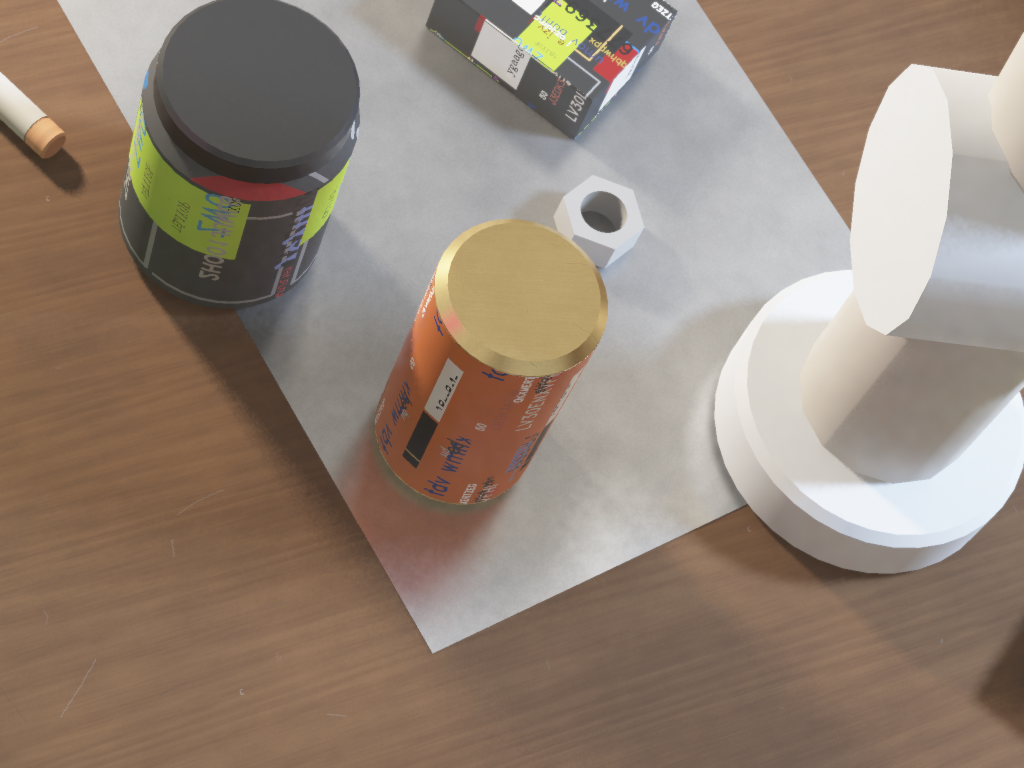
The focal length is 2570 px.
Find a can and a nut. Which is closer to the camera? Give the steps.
Can: at (489, 360), depth ≈ 92.8 cm
Nut: at (608, 205), depth ≈ 110.7 cm
Comparison: 92.8 < 110.7
Closer: can
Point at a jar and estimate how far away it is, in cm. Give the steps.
Position in the image: (238, 152)
Edges: (134, 131), (344, 174)
Size in the image = √((344 - 134)² + (174 - 131)²) = 214 px
Physical size ≈ 8.2 cm
Depth = focal length · physical size / size in the image = 2570 · 8.2 / 214 = 98.5 cm
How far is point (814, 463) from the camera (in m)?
1.041
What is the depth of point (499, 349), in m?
0.928
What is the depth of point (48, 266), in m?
1.038
